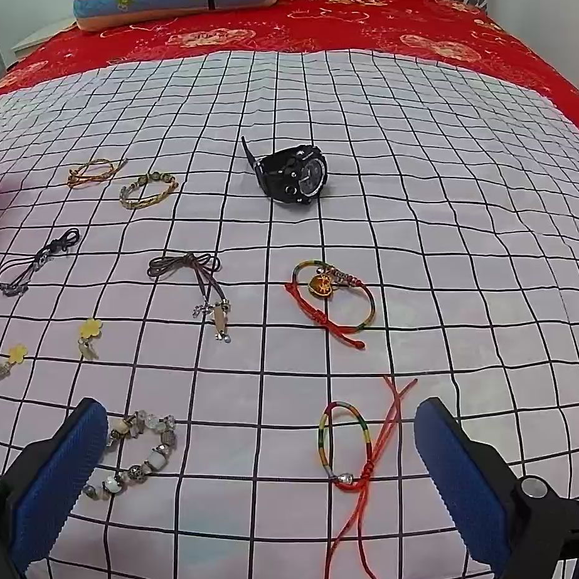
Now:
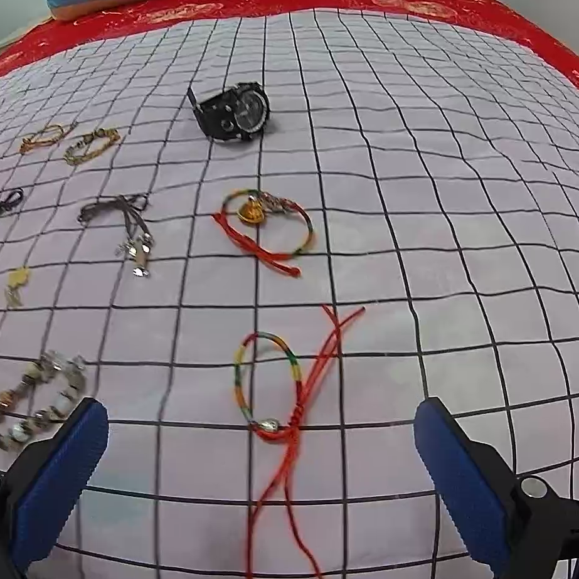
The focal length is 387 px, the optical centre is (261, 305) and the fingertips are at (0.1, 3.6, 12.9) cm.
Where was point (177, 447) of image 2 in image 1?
[268, 498]
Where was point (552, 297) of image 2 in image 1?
[562, 369]
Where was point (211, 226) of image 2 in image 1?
[283, 295]
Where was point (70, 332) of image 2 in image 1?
[155, 390]
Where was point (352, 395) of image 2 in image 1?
[408, 452]
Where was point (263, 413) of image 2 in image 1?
[340, 469]
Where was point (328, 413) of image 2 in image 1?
[389, 467]
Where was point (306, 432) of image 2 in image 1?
[373, 483]
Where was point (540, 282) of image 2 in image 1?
[553, 356]
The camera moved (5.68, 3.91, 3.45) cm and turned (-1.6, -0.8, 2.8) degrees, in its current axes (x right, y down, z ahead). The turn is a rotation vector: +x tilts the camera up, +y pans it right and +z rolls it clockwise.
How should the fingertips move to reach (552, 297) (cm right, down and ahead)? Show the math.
Same point in image 1: (562, 369)
Lens distortion: too large to triangulate
Depth by eye ≈ 21.0 cm
Right of the camera ≈ 20.0 cm
Down from the camera ≈ -0.5 cm
From the fingertips = (right, down, depth) − fingertips = (20.0, -0.5, 21.0) − (0.1, 3.6, 12.9) = (19.9, -4.1, 8.1) cm
If I closed now, would that point be between the fingertips? no
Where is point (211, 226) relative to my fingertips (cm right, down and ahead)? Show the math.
Same point in image 1: (283, 295)
Lens distortion: small
Without the rotation = (283, 295) rotated by (1.6, 0.8, -2.8) degrees = (288, 283)
Parallax in x = 288 − 211 = 77 px
Pixels from centre = 288 − 261 = 27 px
Depth = (focal length × move right − pixels from centre × move ahead) / parallax = (387 × 5.68 − 27 × 3.45) / 77 = (2198.16 − 93.15) / 77 = 2105.01 / 77 = 27.3 cm
Right of the camera = (x − centre x) × depth / focal length = (211 − 261) × 27.3 / 387 = -3.5 cm
Down from the camera = (y − centre y) × depth / focal length = (226 − 305) × 27.3 / 387 = -5.6 cm
From the fingertips = (right, down, depth) − fingertips = (-3.5, -5.6, 27.3) − (0.1, 3.6, 12.9) = (-3.6, -9.2, 14.4) cm
If I closed now, would that point be between the fingertips? no
